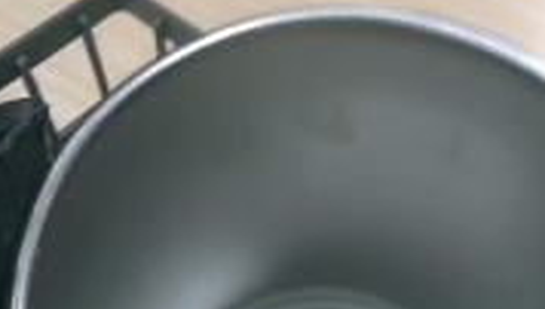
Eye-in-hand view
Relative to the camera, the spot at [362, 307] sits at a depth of 11 cm.
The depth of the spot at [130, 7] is 18 cm.
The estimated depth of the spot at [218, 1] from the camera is 33 cm.
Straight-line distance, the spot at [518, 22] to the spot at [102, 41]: 20 cm.
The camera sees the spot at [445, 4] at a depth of 33 cm.
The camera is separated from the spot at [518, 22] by 32 cm.
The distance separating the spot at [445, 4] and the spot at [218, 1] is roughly 11 cm.
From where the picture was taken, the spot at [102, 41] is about 31 cm away.
